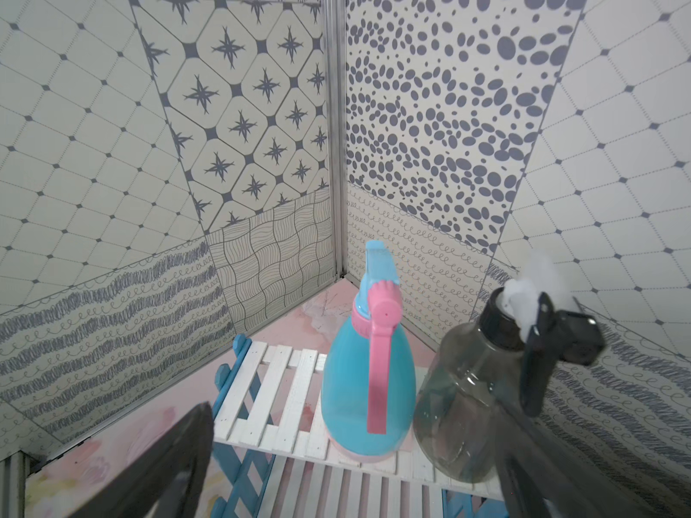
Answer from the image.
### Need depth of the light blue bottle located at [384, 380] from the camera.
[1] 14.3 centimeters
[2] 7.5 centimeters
1

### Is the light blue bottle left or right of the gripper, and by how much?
1.7 centimeters right.

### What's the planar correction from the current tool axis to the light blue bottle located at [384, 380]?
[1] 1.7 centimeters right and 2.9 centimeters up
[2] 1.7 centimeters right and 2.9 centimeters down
2

